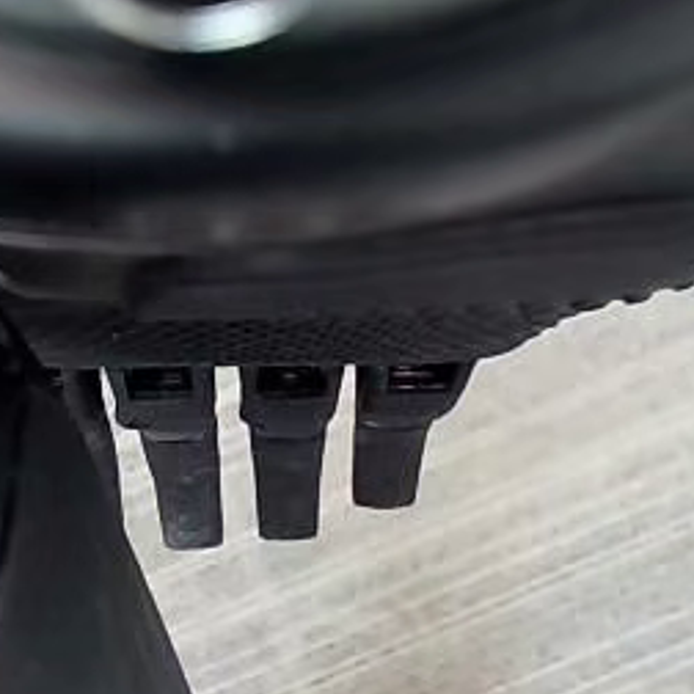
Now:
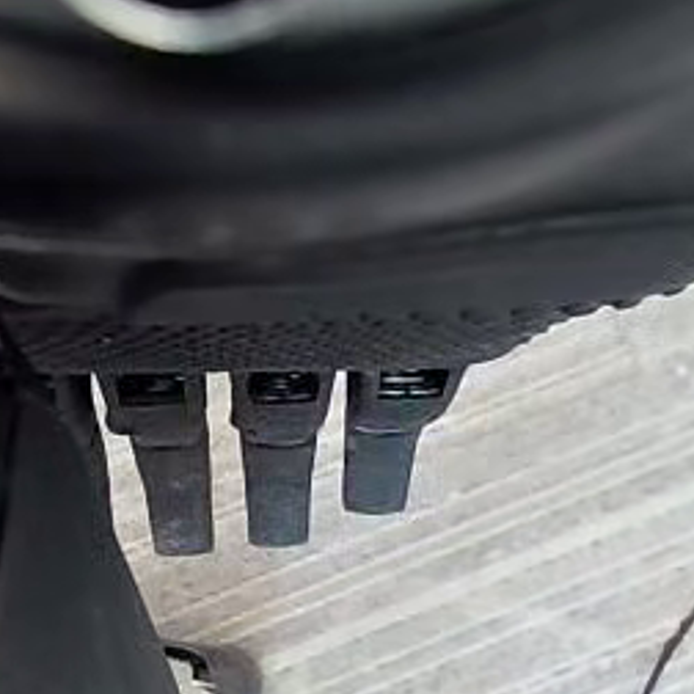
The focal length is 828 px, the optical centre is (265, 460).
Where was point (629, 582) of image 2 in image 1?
out of view
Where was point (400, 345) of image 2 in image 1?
on the gripper
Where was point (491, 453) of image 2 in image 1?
out of view
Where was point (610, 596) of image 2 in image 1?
out of view
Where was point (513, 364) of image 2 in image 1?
out of view
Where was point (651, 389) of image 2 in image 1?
out of view
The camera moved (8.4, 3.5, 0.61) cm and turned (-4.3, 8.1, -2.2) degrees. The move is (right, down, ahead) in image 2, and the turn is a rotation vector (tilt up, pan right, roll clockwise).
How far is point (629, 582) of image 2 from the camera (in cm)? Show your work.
In image 1: out of view, so can't triangulate
Estimated depth: about 65.7 cm
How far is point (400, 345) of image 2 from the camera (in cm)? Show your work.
In image 1: it moves with the camera, so can't triangulate
Estimated depth: about 8.9 cm
